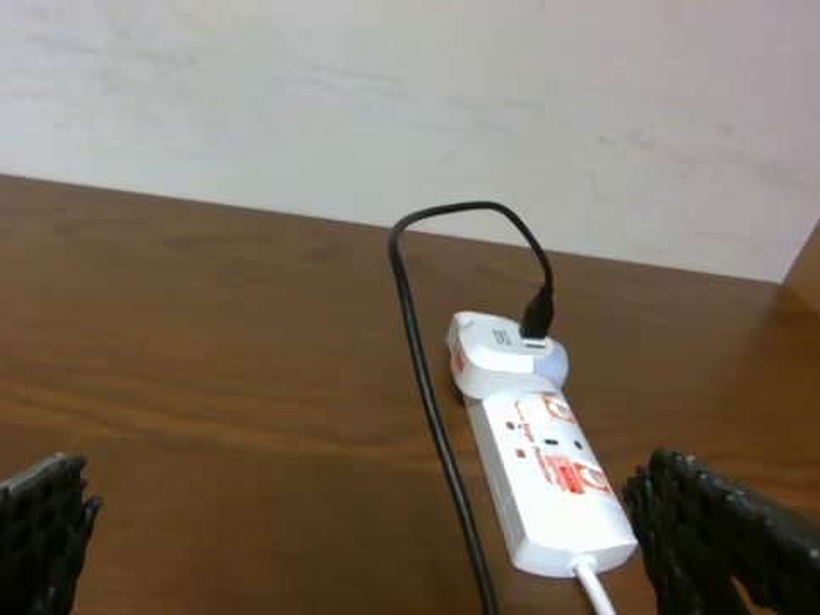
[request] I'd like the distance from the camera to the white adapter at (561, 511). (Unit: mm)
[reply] 280 mm from the camera.
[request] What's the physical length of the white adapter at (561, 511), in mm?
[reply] It's about 161 mm long.
